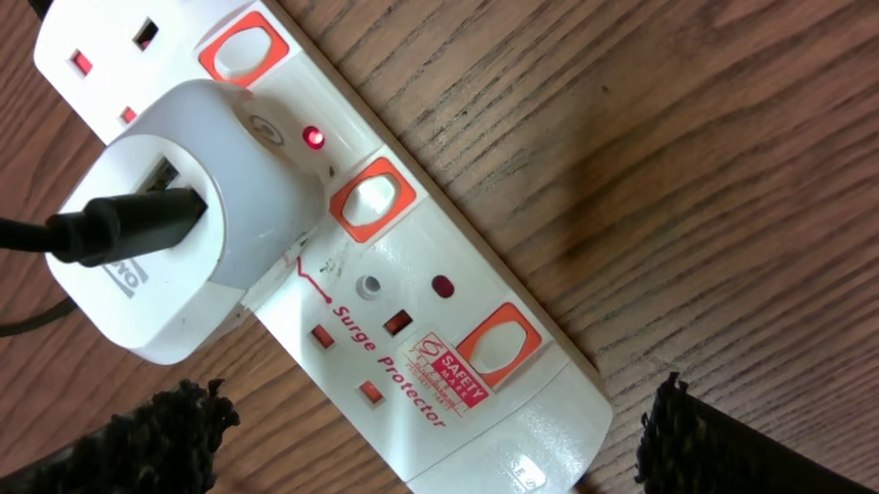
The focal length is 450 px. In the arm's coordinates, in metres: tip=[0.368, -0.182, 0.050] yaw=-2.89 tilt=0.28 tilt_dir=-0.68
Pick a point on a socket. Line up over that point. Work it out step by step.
Socket: at (412, 330)
Going straight down, the gripper lands at: (454, 345)
Offset right in the image: about -0.012 m
Offset up in the image: about 0.004 m
Image right, in the arm's axes = (cos(yaw), sin(yaw)) = (cos(-2.89), sin(-2.89)) = (-0.969, -0.249)
Image up, in the arm's axes = (-sin(yaw), cos(yaw)) = (0.249, -0.969)
Move = offset right * image right + offset up * image up = -0.012 * (-0.969, -0.249) + 0.004 * (0.249, -0.969) = (0.013, -0.001) m
New position = tip + move = (0.368, -0.182) + (0.013, -0.001) = (0.381, -0.183) m
Length of the move = sqrt(0.013^2 + (-0.001)^2) = 0.013 m
Lined up before moving (within 0.02 m)? 0.013 < 0.02, so yes
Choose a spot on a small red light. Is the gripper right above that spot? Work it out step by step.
Small red light: at (315, 137)
Going straight down, the gripper lands at: (454, 345)
Offset right in the image: about -0.040 m
Offset up in the image: about 0.057 m
Image right, in the arm's axes = (cos(yaw), sin(yaw)) = (cos(-2.89), sin(-2.89)) = (-0.969, -0.249)
Image up, in the arm's axes = (-sin(yaw), cos(yaw)) = (0.249, -0.969)
Move = offset right * image right + offset up * image up = -0.040 * (-0.969, -0.249) + 0.057 * (0.249, -0.969) = (0.053, -0.045) m
New position = tip + move = (0.368, -0.182) + (0.053, -0.045) = (0.421, -0.227) m
Length of the move = sqrt(0.053^2 + (-0.045)^2) = 0.070 m
Lined up (within 0.02 m)? 0.070 >= 0.02, so no
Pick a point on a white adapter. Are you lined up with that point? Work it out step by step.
White adapter: at (187, 247)
Going straight down, the gripper lands at: (454, 345)
Offset right in the image: about -0.054 m
Offset up in the image: about 0.034 m
Image right, in the arm's axes = (cos(yaw), sin(yaw)) = (cos(-2.89), sin(-2.89)) = (-0.969, -0.249)
Image up, in the arm's axes = (-sin(yaw), cos(yaw)) = (0.249, -0.969)
Move = offset right * image right + offset up * image up = -0.054 * (-0.969, -0.249) + 0.034 * (0.249, -0.969) = (0.061, -0.020) m
New position = tip + move = (0.368, -0.182) + (0.061, -0.020) = (0.429, -0.202) m
Length of the move = sqrt(0.061^2 + (-0.020)^2) = 0.064 m
Lined up (within 0.02 m)? 0.064 >= 0.02, so no
